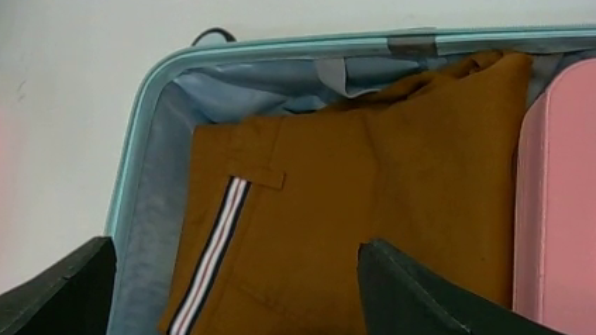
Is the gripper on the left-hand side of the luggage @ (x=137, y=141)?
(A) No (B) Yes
A
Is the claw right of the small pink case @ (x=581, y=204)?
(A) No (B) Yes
A
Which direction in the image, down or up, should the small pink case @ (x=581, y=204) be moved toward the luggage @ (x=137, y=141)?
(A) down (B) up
B
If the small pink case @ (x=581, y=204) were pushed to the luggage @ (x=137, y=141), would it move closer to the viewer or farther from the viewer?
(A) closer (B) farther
B
